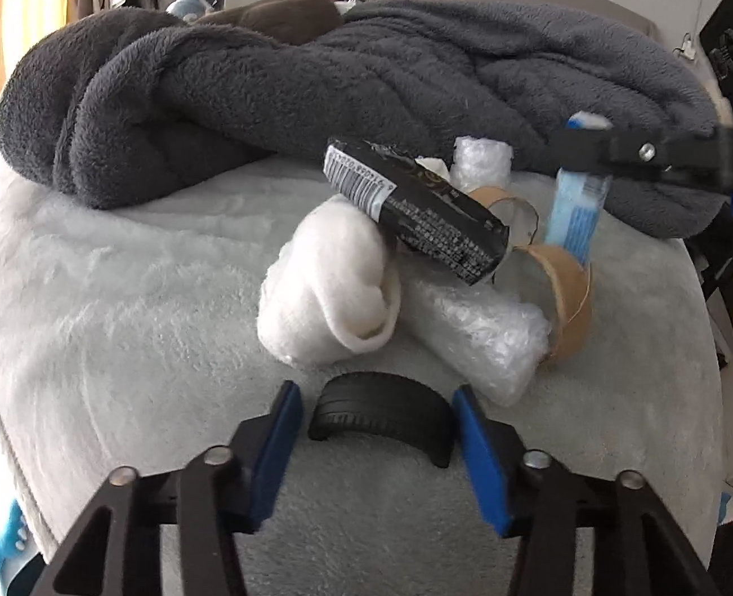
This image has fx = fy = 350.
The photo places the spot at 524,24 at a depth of 0.269 m.
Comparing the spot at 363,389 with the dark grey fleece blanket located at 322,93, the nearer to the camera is the spot at 363,389.
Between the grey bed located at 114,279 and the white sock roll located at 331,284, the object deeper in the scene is the grey bed.
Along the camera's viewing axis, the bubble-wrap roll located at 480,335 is 0.111 m out.
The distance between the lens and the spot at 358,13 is 0.379 m.
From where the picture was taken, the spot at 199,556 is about 0.043 m away.
